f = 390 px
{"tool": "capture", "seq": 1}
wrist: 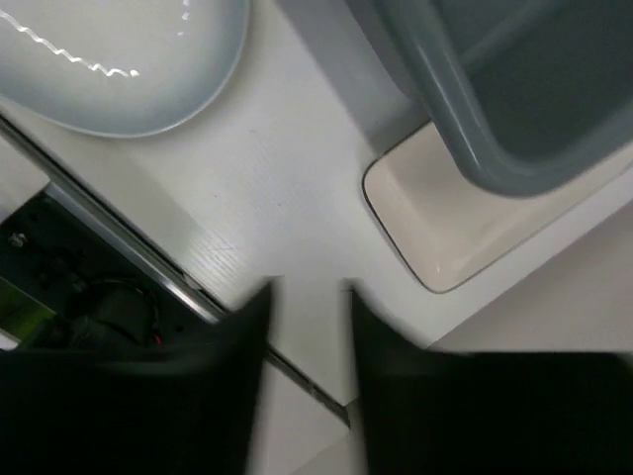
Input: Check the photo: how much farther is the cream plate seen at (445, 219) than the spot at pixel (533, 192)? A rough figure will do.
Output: Close to 17 centimeters.
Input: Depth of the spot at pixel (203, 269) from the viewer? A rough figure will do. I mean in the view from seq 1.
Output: About 33 centimeters from the camera.
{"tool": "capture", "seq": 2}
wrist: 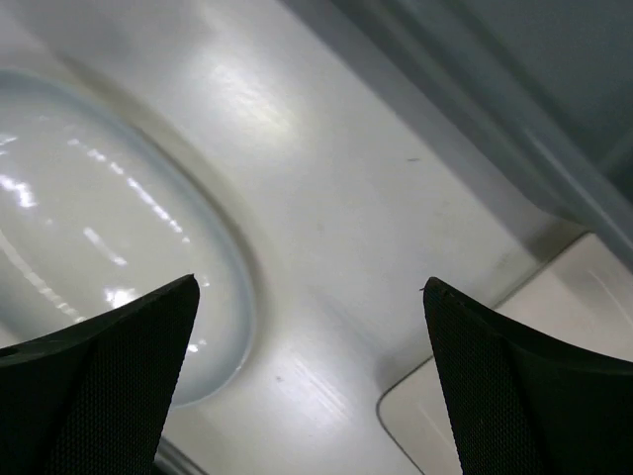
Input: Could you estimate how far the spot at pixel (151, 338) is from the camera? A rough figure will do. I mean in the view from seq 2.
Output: Approximately 11 centimeters.
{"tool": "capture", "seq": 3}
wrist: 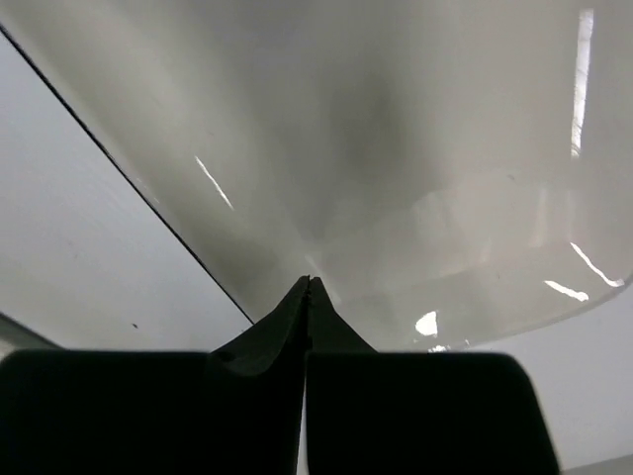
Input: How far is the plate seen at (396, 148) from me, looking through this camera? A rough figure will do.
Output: It's 14 centimeters away.
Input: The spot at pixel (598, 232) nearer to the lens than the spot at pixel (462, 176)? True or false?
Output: false
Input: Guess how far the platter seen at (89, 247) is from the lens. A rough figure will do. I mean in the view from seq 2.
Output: Close to 34 centimeters.
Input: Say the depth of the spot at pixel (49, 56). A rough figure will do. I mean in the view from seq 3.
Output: That's 11 centimeters.
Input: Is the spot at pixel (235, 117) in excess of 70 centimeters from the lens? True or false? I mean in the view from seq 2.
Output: false
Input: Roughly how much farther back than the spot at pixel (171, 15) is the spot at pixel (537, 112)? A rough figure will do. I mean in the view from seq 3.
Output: The gap is 3 centimeters.
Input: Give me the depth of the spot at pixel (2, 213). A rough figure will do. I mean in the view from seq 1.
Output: Maybe 27 centimeters.
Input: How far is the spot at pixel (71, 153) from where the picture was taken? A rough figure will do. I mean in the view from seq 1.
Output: 27 centimeters or so.
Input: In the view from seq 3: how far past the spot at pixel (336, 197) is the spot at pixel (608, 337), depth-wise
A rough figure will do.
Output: I'd say 10 centimeters.
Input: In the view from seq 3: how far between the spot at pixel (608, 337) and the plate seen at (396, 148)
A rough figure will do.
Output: Approximately 21 centimeters.
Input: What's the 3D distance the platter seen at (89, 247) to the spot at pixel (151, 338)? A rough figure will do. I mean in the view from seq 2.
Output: They're about 28 centimeters apart.
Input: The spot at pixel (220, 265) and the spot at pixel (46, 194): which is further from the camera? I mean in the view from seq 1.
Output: Probably the spot at pixel (220, 265).
